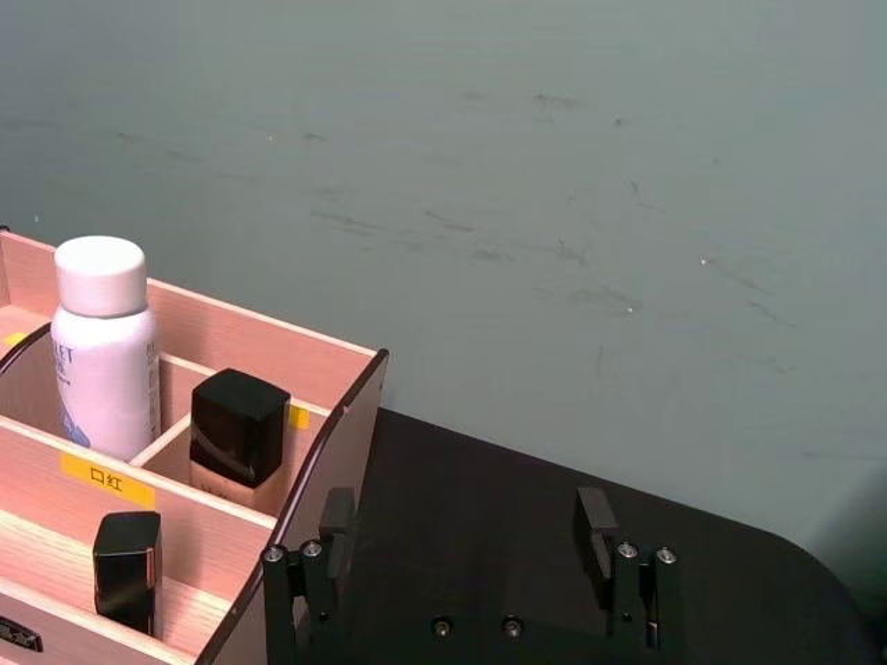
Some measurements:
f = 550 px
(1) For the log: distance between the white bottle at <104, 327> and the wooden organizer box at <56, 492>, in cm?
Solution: ~8.9 cm.
